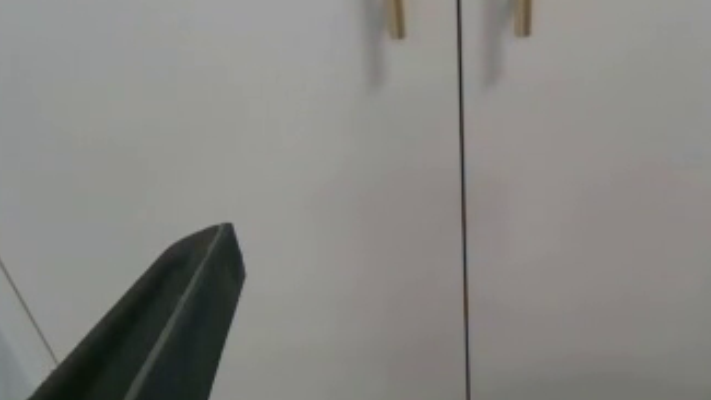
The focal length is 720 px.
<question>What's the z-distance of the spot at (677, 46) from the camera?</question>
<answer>464mm</answer>
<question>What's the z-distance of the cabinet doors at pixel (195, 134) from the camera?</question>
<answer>539mm</answer>
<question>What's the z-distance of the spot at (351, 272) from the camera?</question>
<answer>609mm</answer>
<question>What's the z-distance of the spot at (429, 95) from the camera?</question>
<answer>504mm</answer>
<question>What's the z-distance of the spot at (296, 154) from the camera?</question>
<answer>542mm</answer>
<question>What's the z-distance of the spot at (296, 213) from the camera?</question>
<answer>576mm</answer>
